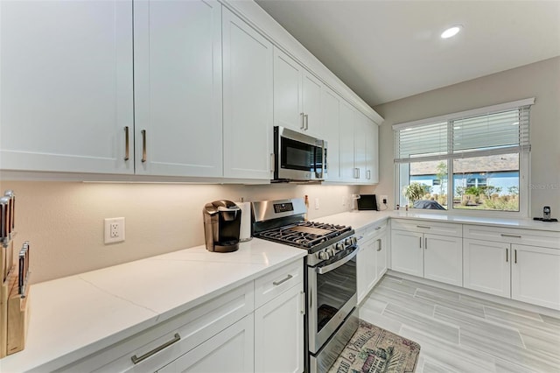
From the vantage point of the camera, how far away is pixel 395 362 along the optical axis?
1.69 metres

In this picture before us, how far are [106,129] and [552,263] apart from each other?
378cm

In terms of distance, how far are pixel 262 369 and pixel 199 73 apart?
1.61 m

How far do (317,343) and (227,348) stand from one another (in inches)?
30.4

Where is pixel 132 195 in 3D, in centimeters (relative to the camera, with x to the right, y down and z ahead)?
(-83, 5, 124)

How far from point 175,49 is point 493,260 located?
3.57 metres

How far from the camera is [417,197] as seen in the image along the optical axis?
3512 mm

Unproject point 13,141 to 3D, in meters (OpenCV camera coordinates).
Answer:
(-0.85, -0.14, 0.70)

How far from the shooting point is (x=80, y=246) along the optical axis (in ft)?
3.48

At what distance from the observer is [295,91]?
1.91 meters

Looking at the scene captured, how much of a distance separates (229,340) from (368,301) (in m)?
2.09

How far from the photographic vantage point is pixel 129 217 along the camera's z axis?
4.02 feet

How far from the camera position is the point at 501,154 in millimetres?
2885

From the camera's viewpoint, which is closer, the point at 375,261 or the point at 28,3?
the point at 28,3

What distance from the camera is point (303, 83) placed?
201cm

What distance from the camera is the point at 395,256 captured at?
10.3 feet

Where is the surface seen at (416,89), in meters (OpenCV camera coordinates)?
(2.04, -1.45, 3.31)

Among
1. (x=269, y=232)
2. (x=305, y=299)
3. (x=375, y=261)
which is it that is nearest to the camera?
(x=305, y=299)

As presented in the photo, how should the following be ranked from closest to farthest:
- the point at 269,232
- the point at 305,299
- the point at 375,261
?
the point at 305,299 → the point at 269,232 → the point at 375,261

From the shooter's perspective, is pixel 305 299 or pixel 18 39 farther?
pixel 305 299

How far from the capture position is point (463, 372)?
160 centimetres

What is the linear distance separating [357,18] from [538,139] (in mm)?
2659

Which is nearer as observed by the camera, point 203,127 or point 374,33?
point 203,127
